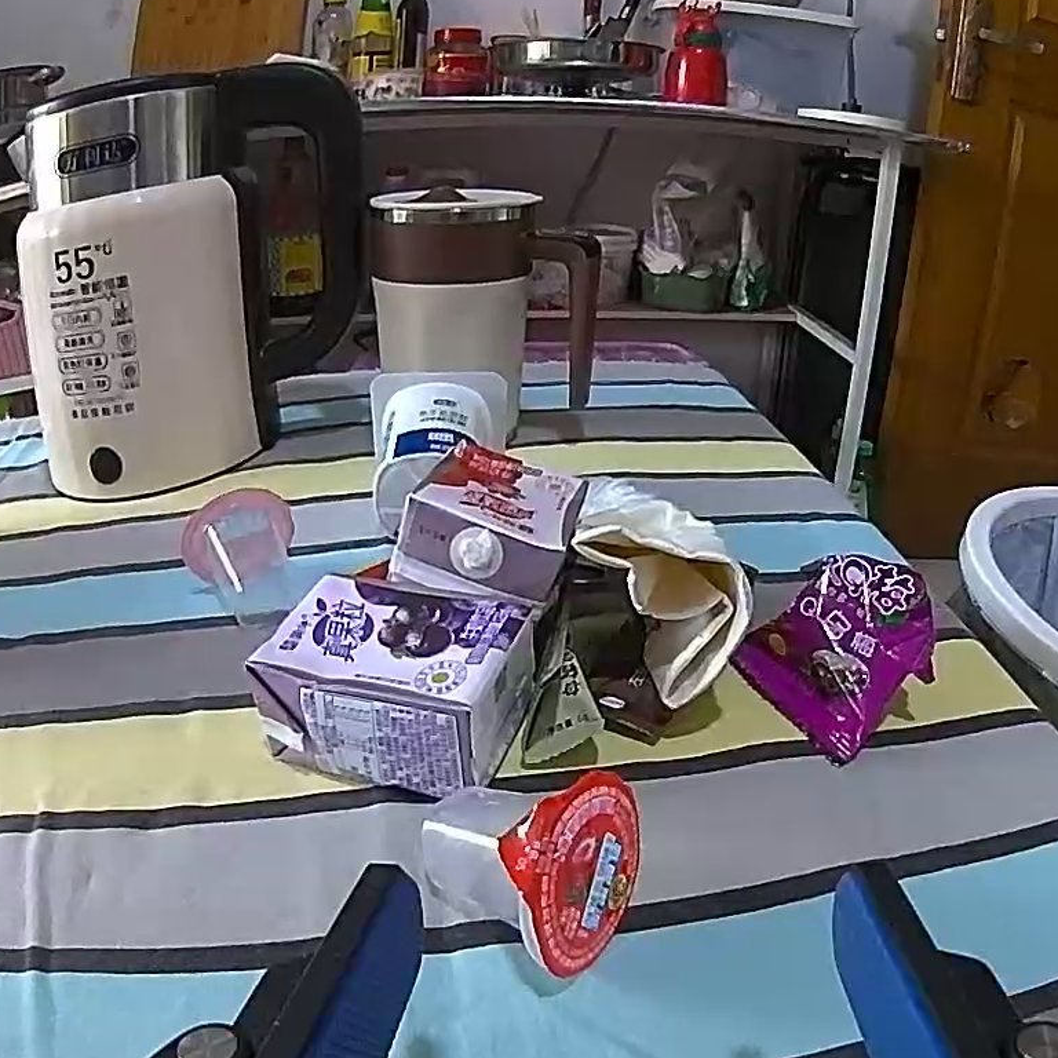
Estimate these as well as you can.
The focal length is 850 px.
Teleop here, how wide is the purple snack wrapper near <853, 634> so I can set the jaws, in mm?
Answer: approx. 44 millimetres
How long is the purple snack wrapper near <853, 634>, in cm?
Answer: approx. 6.3 centimetres
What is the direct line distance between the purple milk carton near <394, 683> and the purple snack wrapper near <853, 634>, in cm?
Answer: approx. 14.2 centimetres
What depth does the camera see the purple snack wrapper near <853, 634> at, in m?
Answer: approx. 0.264 metres
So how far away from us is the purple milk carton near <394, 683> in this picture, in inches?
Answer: approx. 8.5 inches
